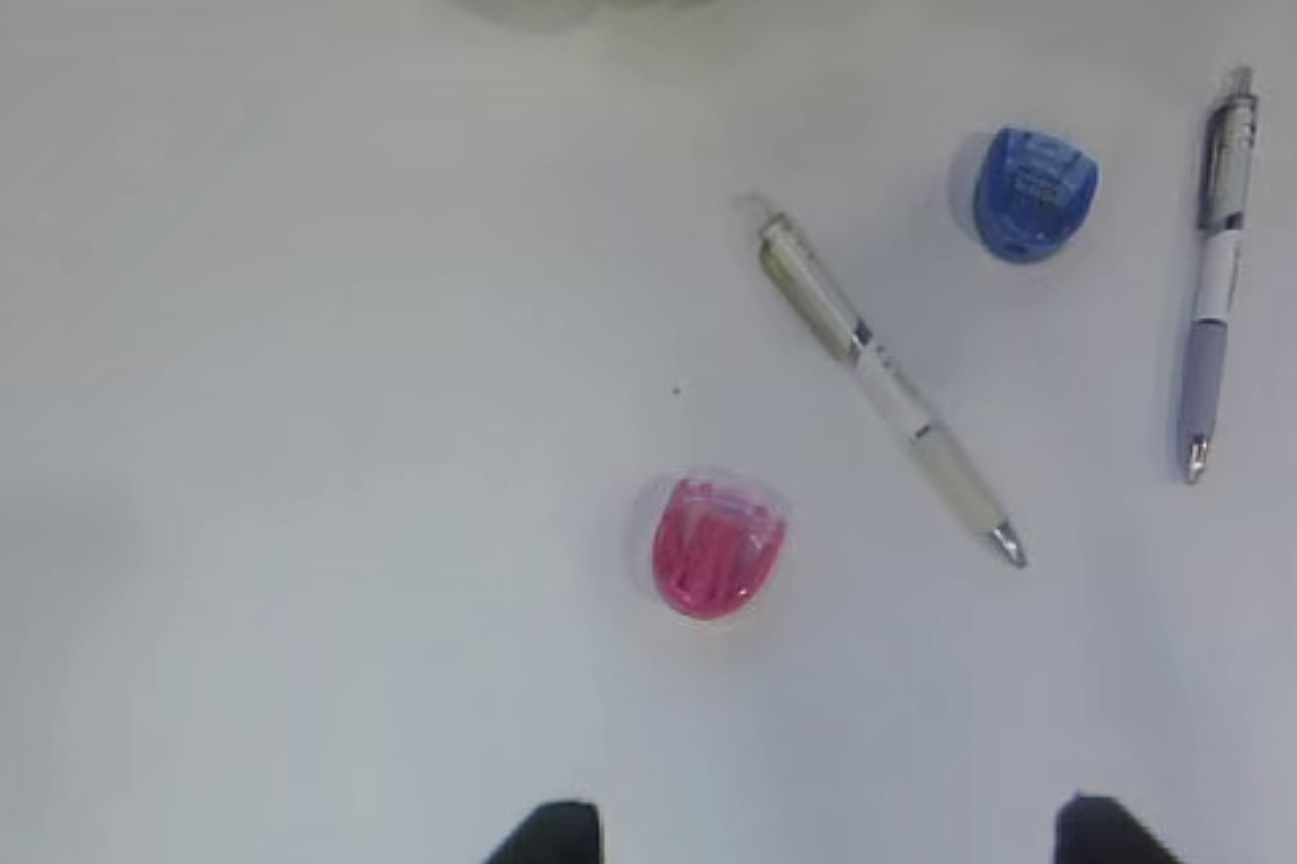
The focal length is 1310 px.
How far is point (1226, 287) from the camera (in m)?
0.445
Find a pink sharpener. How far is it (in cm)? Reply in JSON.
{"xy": [712, 544], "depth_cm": 40.2}
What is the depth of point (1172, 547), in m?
0.438
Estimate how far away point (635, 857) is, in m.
0.398
